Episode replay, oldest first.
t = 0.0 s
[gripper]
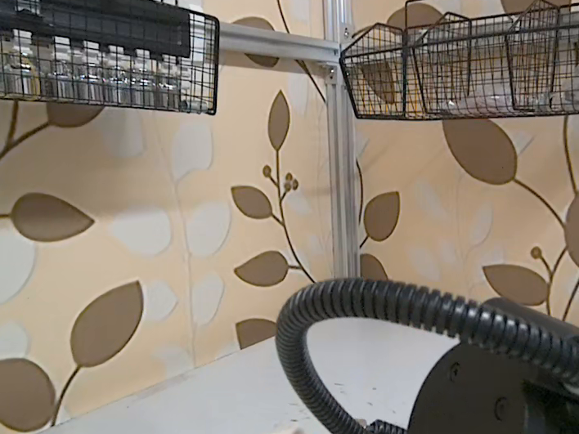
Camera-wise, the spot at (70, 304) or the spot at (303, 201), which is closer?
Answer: The spot at (70, 304)
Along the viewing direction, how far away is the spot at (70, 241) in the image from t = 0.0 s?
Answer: 694 millimetres
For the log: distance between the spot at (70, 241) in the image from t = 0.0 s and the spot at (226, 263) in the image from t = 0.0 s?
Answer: 222 millimetres
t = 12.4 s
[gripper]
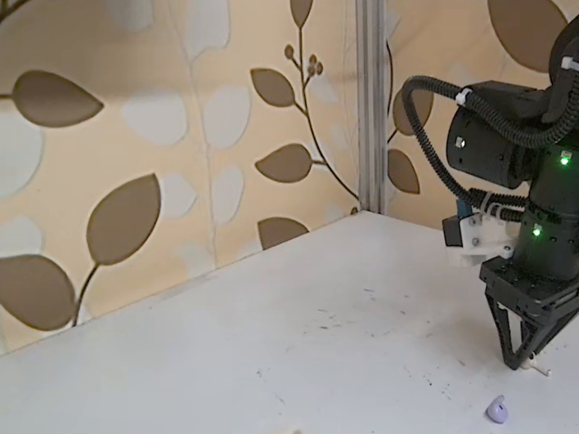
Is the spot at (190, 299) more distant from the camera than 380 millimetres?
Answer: Yes
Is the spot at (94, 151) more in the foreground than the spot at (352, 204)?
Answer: Yes
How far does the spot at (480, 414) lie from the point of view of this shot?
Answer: 421 millimetres
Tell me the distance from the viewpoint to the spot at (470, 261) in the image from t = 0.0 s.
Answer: 846 millimetres
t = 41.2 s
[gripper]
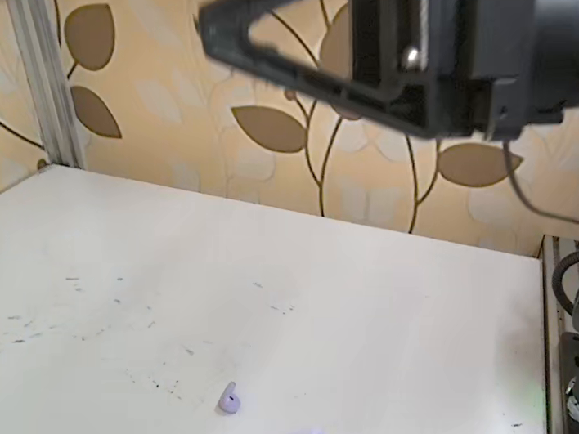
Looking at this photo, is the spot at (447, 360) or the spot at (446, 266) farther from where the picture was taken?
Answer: The spot at (446, 266)
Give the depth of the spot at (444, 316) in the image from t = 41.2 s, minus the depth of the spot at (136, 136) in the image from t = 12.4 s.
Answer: -130 millimetres
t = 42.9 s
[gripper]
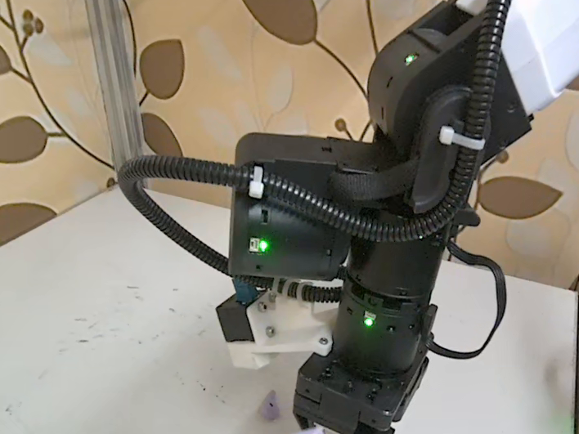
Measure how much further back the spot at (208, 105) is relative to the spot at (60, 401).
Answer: 385 millimetres
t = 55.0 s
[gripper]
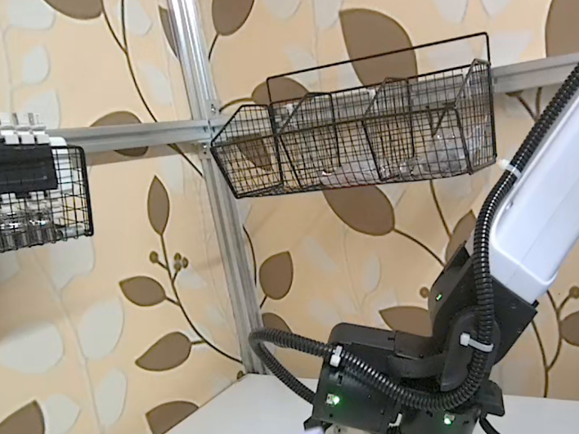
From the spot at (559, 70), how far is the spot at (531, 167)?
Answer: 383 millimetres
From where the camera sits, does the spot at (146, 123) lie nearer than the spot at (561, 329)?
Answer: No
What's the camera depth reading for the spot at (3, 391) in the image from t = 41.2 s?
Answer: 496 millimetres
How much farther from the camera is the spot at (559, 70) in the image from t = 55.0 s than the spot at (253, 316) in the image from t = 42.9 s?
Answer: 281 millimetres
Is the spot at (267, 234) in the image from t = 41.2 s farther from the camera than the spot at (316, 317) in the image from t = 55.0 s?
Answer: No
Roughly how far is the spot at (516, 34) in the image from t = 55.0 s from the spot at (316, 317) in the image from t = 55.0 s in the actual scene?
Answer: 537 millimetres
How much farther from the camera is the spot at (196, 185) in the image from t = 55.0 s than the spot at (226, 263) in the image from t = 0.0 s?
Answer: 156 millimetres
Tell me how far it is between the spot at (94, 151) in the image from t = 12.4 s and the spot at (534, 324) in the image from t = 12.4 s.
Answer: 495 millimetres
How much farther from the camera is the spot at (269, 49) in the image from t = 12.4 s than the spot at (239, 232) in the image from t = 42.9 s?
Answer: 509 millimetres
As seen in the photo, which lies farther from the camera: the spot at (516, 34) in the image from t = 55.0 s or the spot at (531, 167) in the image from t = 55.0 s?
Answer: The spot at (516, 34) in the image from t = 55.0 s
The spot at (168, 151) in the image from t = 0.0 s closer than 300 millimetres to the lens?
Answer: No
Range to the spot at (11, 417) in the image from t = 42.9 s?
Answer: 502 millimetres
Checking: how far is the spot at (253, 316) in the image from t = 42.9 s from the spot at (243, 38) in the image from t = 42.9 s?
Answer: 537 millimetres
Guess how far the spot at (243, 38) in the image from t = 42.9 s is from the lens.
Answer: 833 millimetres
